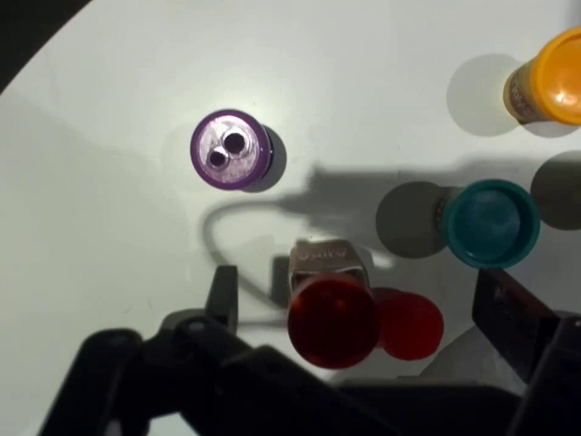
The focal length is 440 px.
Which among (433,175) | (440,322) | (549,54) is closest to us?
(549,54)

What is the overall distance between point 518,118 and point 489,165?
3.3 centimetres

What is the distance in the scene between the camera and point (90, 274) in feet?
1.035

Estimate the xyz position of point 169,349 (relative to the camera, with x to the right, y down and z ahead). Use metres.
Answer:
(-0.031, 0.033, 0.110)

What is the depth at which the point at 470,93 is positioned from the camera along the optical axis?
295 mm

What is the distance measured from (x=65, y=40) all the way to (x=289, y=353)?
268 millimetres

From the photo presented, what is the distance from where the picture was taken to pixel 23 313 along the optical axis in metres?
0.321

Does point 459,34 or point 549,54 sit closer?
point 549,54

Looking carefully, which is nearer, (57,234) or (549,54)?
(549,54)

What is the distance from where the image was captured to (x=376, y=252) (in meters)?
0.309

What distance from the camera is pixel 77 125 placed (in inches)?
11.99

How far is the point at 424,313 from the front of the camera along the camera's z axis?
0.280 metres

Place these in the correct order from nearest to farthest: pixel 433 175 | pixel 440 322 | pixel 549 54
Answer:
pixel 549 54, pixel 440 322, pixel 433 175

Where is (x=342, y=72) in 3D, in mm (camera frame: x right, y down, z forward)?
(34, -96, 296)

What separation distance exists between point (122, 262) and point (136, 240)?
19 millimetres

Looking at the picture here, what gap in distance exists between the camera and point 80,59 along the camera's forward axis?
29.9 centimetres

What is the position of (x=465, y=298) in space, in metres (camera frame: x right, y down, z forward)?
(0.120, 0.056, 0.311)

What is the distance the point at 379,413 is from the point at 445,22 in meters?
0.276

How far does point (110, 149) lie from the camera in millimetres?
306

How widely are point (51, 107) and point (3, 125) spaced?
0.125ft

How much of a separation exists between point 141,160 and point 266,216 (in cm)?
9.6

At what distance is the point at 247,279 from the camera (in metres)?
0.313
